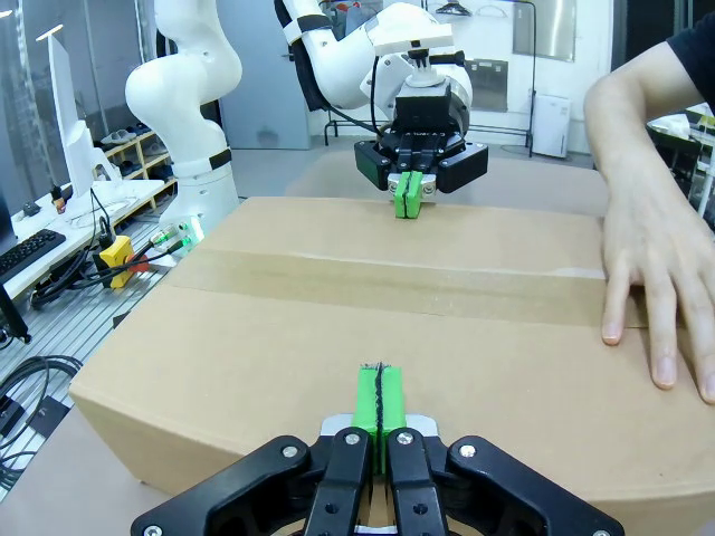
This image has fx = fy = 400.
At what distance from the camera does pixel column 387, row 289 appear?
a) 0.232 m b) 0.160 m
a
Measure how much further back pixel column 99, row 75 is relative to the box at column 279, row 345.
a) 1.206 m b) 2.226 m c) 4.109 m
b
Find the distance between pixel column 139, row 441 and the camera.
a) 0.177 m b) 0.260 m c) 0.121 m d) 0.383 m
a
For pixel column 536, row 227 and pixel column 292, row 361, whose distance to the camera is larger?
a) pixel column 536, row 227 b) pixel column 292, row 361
a
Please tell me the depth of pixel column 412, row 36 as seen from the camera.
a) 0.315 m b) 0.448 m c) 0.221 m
a
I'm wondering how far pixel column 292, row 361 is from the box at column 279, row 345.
0.013 m
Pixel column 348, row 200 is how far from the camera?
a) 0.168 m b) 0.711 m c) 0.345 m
c
